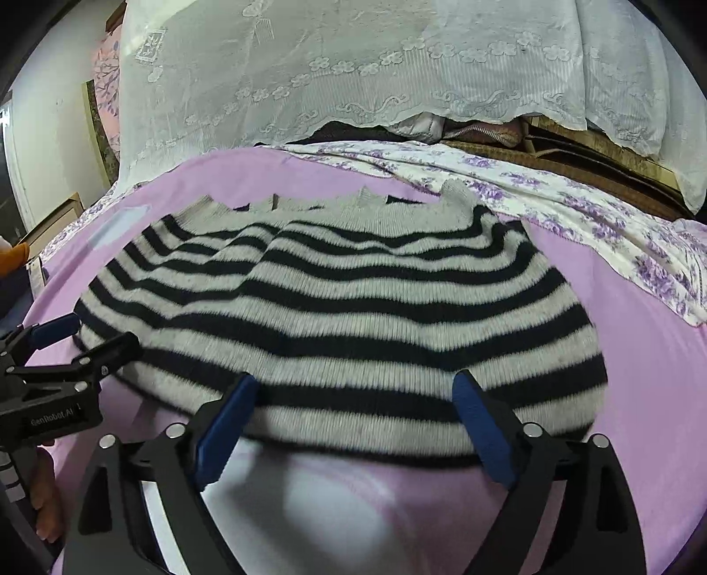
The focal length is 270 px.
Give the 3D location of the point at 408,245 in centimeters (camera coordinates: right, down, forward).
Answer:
(4.0, -4.2, 20.1)

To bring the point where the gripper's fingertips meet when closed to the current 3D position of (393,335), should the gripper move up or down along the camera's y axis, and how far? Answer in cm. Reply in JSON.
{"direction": "up", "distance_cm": 2.0}

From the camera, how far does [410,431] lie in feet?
0.322

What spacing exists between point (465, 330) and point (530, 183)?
26.3 cm

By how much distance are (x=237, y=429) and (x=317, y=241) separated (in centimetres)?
14.0

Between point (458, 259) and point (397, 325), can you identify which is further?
point (458, 259)

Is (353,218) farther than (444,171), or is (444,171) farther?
(444,171)

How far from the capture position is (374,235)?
215 millimetres

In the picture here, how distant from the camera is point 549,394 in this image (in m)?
0.094

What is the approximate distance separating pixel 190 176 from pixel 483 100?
0.634m

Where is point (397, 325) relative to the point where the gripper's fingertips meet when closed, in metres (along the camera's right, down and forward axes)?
(0.020, -0.024, 0.006)

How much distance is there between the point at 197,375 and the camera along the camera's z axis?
11.6 centimetres

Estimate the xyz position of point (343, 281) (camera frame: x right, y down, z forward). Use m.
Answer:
(-0.007, -0.012, 0.164)

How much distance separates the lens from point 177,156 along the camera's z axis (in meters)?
0.663

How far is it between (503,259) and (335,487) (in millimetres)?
170

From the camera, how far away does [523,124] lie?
0.384 metres

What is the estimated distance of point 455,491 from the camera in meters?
0.085

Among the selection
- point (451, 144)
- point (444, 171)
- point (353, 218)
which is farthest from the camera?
point (451, 144)

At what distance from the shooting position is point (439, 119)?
17.73 inches

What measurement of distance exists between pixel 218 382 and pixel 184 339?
4.0 centimetres

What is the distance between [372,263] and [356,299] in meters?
0.037

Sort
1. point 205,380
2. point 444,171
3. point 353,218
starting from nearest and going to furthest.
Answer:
1. point 205,380
2. point 353,218
3. point 444,171

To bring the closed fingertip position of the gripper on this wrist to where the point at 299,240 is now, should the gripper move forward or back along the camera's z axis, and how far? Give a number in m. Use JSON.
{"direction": "forward", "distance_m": 0.057}

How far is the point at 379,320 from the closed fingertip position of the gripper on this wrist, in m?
0.030

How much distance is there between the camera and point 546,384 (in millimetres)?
97

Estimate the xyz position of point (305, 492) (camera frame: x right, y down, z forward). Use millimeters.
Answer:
(-20, 77, 88)

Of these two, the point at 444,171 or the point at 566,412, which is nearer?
the point at 566,412
